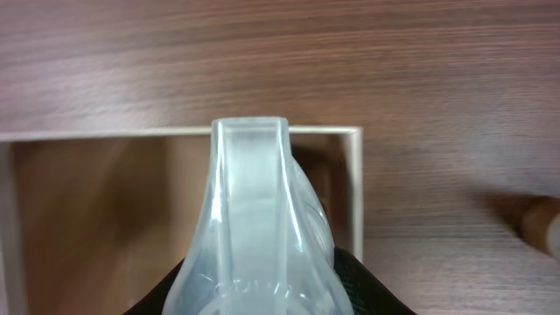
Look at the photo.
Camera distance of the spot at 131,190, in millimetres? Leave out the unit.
245
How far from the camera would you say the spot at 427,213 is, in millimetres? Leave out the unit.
237
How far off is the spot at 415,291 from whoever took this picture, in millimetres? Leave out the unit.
243
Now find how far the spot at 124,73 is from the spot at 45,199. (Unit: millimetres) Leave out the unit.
133
